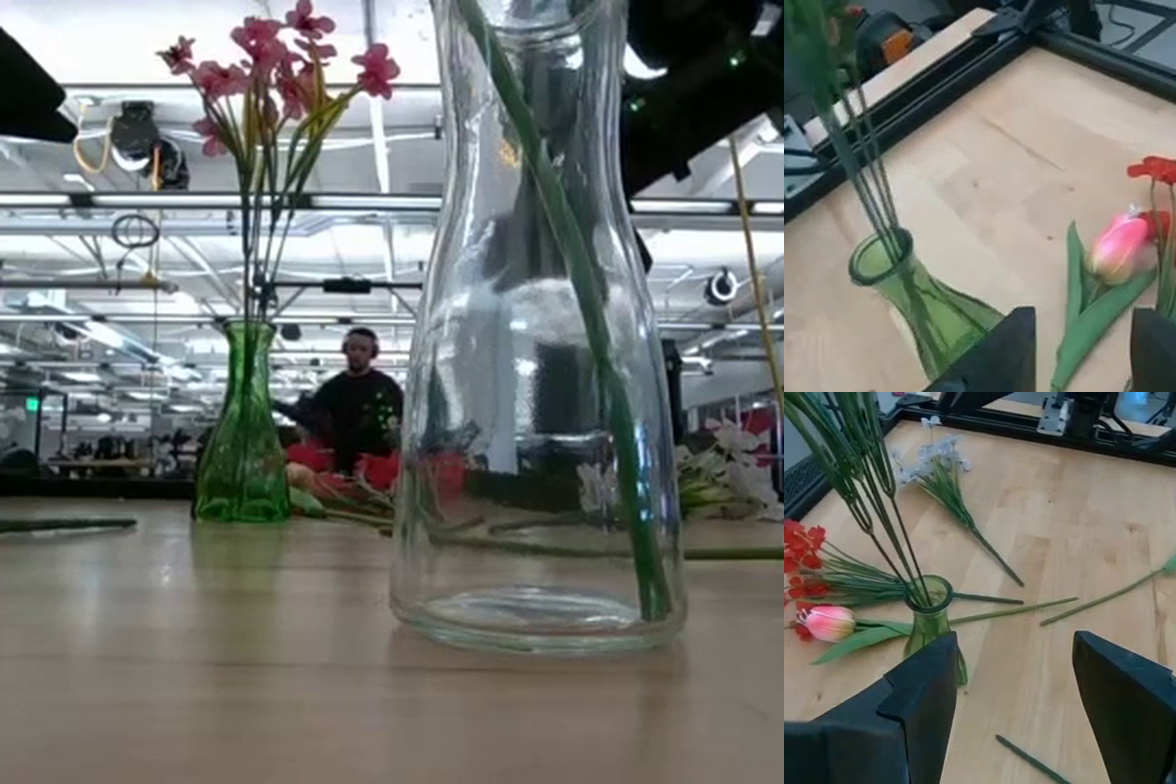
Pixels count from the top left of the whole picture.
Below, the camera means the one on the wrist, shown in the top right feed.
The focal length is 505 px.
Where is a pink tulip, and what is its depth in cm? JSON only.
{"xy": [1120, 247], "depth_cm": 32.7}
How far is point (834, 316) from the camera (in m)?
0.429
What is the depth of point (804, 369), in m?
0.401
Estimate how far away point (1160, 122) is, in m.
0.444
